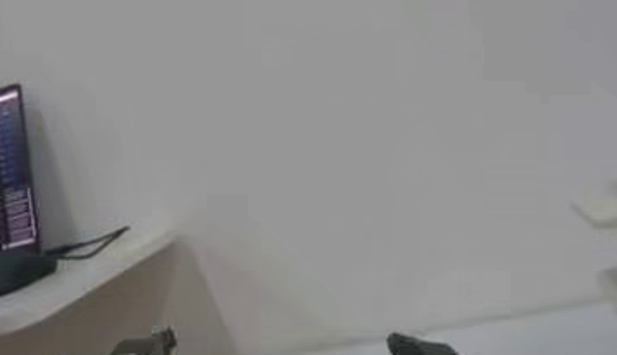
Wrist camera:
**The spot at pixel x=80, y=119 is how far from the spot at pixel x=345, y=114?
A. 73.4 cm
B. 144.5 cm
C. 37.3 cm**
C. 37.3 cm

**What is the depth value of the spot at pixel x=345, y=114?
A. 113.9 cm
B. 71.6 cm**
B. 71.6 cm

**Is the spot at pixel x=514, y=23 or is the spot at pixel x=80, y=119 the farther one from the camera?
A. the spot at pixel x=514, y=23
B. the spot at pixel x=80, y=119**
B. the spot at pixel x=80, y=119

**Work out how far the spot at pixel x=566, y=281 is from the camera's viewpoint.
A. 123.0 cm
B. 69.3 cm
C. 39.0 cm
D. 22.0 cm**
B. 69.3 cm

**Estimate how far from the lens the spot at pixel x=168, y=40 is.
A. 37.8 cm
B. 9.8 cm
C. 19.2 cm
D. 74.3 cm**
D. 74.3 cm

